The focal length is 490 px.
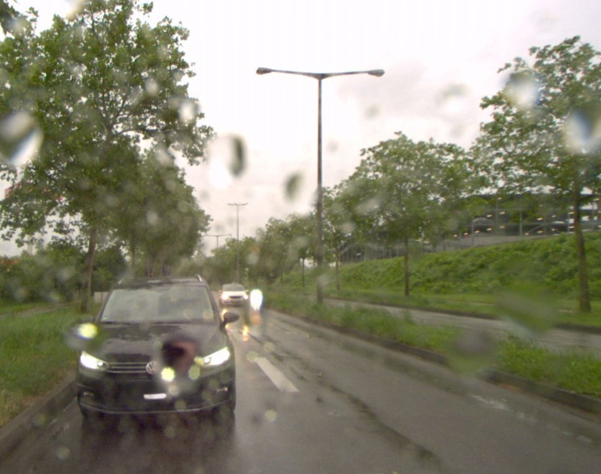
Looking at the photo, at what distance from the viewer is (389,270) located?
256ft

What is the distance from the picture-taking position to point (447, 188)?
3538cm

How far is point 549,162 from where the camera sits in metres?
22.1

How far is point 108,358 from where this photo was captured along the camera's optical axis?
4660 mm

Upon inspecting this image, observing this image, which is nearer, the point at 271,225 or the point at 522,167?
the point at 522,167

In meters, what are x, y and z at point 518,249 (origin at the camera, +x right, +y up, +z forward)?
(19.91, -1.58, 52.89)

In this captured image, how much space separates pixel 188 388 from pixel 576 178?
63.1ft

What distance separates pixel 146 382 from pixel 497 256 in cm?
5312

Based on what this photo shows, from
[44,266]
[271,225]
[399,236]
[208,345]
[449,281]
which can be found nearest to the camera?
[208,345]

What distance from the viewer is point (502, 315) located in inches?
872

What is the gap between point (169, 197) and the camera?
30.0m

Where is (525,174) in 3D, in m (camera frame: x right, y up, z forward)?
(9.07, 2.48, 23.84)

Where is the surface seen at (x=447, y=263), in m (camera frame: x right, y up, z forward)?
(16.49, -3.41, 63.72)

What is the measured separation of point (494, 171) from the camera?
81.0ft

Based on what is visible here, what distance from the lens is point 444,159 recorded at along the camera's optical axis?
33.3 meters

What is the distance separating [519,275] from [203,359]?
46.7 meters

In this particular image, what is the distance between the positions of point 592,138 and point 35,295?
29.1 meters

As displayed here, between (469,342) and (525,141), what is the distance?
1375cm

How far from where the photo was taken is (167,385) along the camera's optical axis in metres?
4.65

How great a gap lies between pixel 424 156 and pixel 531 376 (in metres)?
26.4

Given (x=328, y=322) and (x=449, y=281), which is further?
(x=449, y=281)

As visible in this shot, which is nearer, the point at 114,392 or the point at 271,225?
the point at 114,392

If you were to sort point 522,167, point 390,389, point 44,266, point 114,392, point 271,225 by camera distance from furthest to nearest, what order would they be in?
point 271,225 > point 44,266 > point 522,167 > point 390,389 > point 114,392
